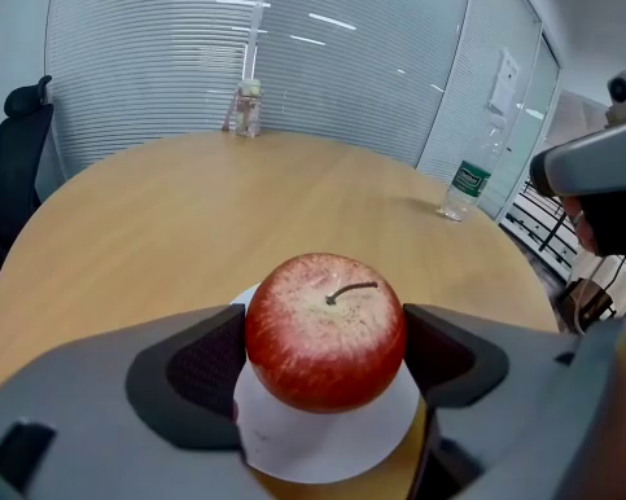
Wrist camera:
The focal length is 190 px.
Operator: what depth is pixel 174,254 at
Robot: Roughly 0.175 metres from the viewpoint.
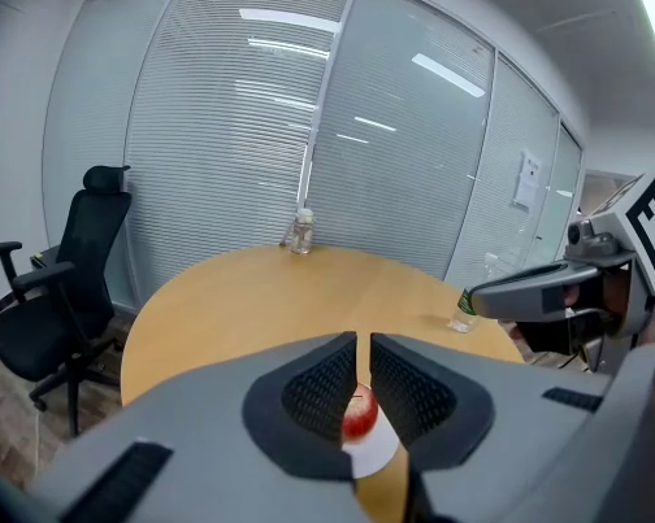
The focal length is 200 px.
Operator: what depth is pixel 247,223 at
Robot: Roughly 0.986 metres from the viewpoint.
